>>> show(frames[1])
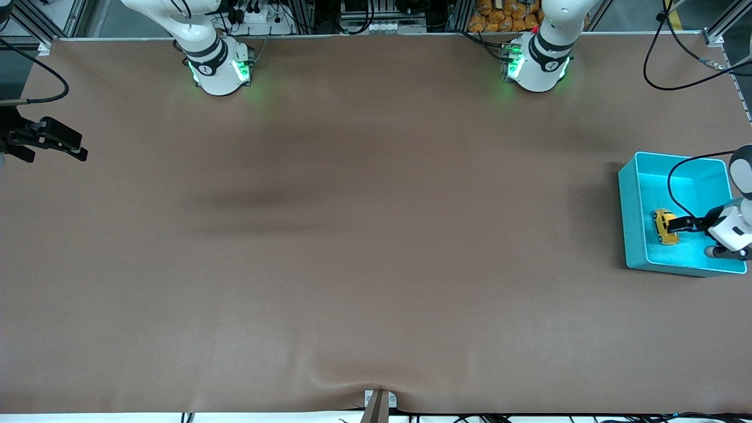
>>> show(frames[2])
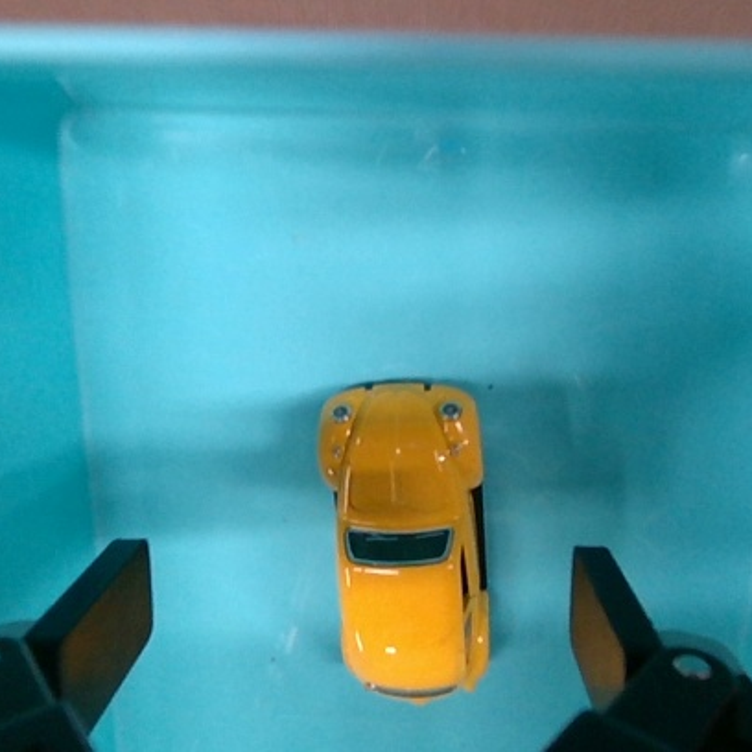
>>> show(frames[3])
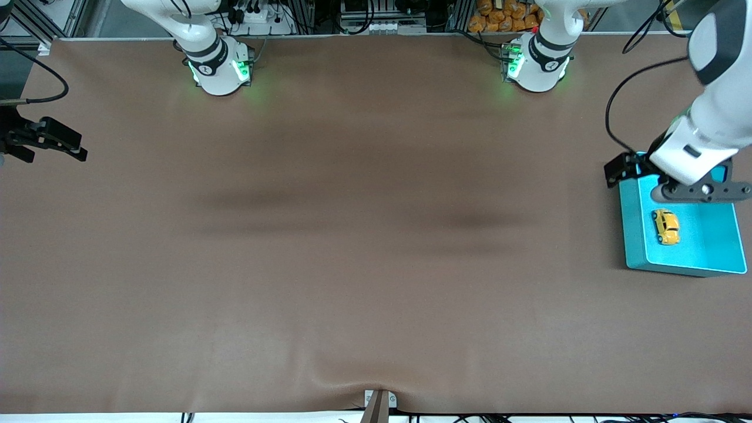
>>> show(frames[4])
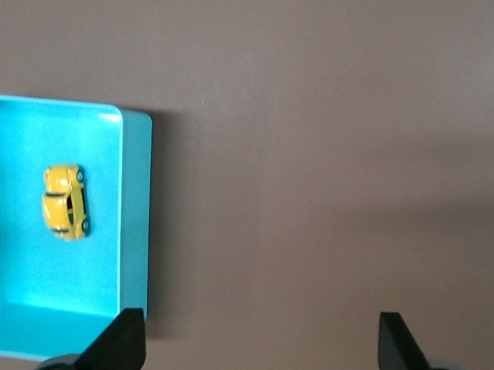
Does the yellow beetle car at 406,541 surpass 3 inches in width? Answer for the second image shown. No
